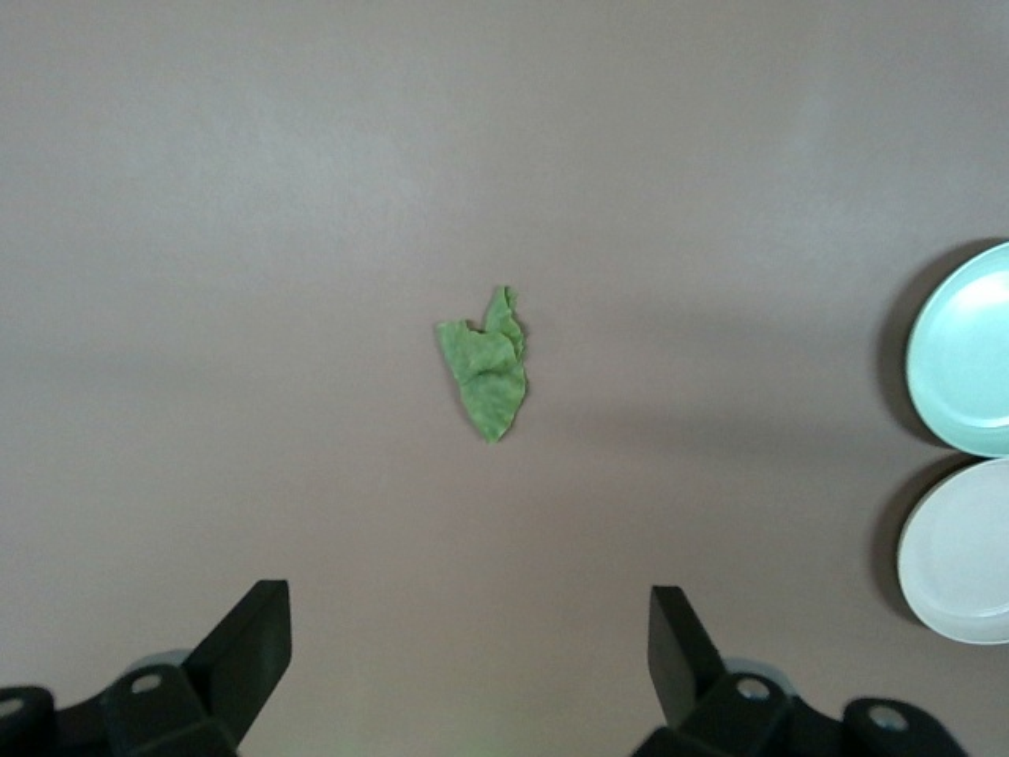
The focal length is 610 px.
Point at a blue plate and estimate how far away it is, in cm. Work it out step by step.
Location: (957, 347)
Edges: (957, 270), (957, 447)
Apparent size = 447 − 270 = 177 px
Physical size ≈ 16.2 cm
Distance = focal length × physical size ÷ apparent size = 610 × 16.2 ÷ 177 = 55.8 cm
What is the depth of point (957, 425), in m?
0.56
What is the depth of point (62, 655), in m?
0.63
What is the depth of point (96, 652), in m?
0.63
